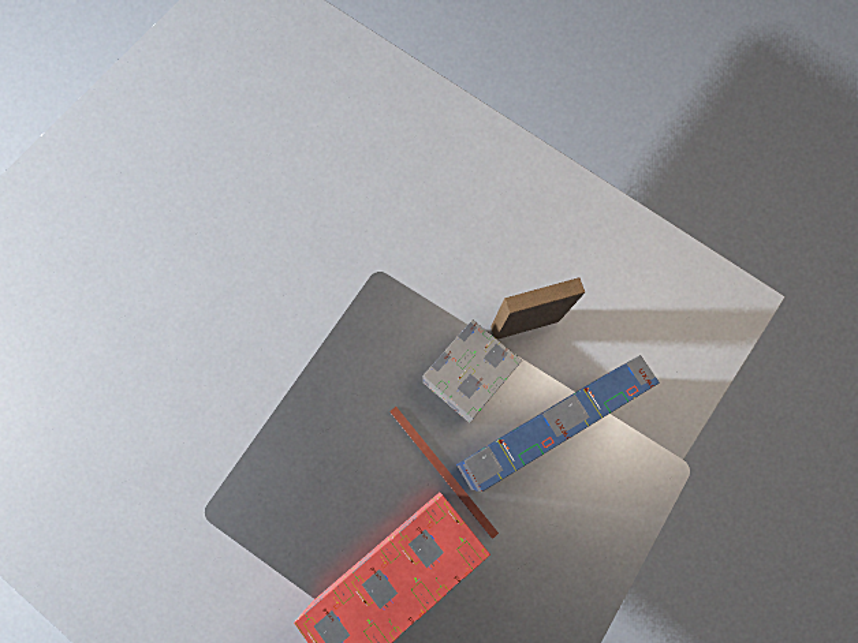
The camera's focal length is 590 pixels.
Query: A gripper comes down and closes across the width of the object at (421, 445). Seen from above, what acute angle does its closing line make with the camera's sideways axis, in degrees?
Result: about 43 deg
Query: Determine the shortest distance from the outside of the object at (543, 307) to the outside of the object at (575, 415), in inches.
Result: about 3.8 in
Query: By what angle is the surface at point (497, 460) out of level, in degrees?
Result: about 0 deg
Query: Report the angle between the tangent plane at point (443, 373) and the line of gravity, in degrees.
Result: about 90 deg
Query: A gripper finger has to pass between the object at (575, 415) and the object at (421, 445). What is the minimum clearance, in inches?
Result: about 0.3 in
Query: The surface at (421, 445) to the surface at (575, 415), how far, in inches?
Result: about 9.0 in
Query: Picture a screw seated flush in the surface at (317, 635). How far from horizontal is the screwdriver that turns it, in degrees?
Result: about 90 deg
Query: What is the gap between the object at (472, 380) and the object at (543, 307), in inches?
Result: about 0.5 in
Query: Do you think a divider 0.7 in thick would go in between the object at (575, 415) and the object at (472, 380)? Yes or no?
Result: yes
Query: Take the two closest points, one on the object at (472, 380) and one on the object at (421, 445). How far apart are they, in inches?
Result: about 2.0 in
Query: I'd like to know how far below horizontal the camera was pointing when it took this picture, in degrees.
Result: about 75 deg
